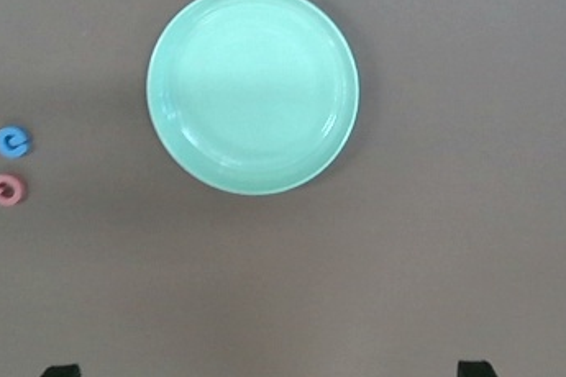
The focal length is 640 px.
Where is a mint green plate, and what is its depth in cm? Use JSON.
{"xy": [251, 71], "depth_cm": 60.9}
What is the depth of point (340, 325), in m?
0.675
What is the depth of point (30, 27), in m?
0.610
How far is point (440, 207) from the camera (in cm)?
64.0
